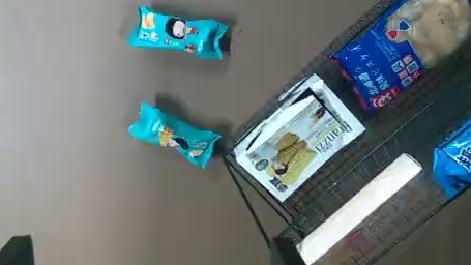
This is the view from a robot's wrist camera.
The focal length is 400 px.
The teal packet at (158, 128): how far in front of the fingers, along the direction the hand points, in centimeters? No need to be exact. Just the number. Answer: 40
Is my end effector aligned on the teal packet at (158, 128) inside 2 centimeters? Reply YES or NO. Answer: NO
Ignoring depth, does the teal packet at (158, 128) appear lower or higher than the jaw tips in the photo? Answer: higher
